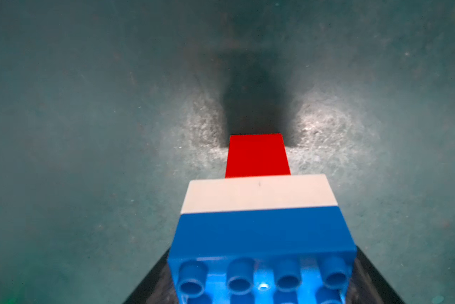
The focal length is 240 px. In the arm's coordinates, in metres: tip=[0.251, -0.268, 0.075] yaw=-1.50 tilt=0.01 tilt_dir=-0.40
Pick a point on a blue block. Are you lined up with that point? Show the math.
Blue block: at (254, 261)
Where the gripper would land: (260, 265)
Gap right in the image ≈ -0.002 m
Gap up in the image ≈ 0.019 m
Image right, in the arm's axes = (cos(yaw), sin(yaw)) = (cos(-1.50), sin(-1.50)) = (0.071, -0.997)
Image up, in the arm's axes = (-sin(yaw), cos(yaw)) = (0.997, 0.071)
Move = gap right × image right + gap up × image up = -0.002 × (0.071, -0.997) + 0.019 × (0.997, 0.071) = (0.019, 0.003) m
New position = tip + move = (0.251, -0.268) + (0.019, 0.003) = (0.270, -0.265) m
Length of the move = √(0.019² + 0.003²) = 0.019 m
Lined up (within 0.02 m)? 0.019 < 0.02, so yes
